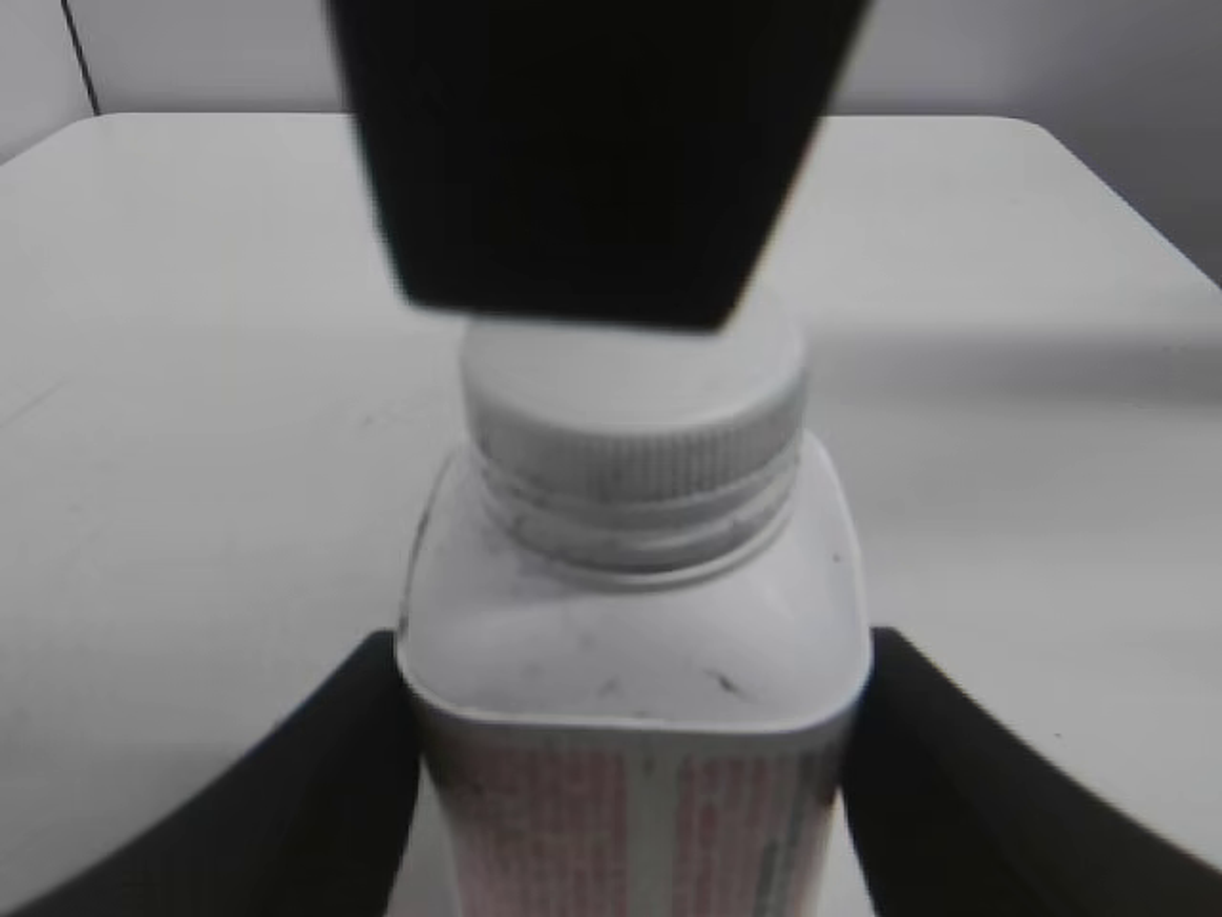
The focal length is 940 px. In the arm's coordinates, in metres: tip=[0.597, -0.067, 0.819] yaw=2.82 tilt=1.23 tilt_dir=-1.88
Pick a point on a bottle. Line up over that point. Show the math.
Bottle: at (631, 812)
Going straight down, the gripper lands at: (629, 675)
Gap right in the picture ≈ 0.000 m
Gap up in the picture ≈ -0.020 m
Picture right, in the arm's axes = (cos(yaw), sin(yaw)) = (cos(2.82), sin(2.82)) = (-0.949, 0.316)
Picture up, in the arm's axes = (-sin(yaw), cos(yaw)) = (-0.316, -0.949)
Move = gap right × picture right + gap up × picture up = 0.000 × (-0.949, 0.316) + (-0.020) × (-0.316, -0.949) = (0.006, 0.019) m
New position = tip + move = (0.597, -0.067) + (0.006, 0.019) = (0.603, -0.048) m
Distance to move = √(0.006² + 0.019²) = 0.01992 m
Lined up before moving (within 0.02 m)? 0.01992 < 0.02, so yes
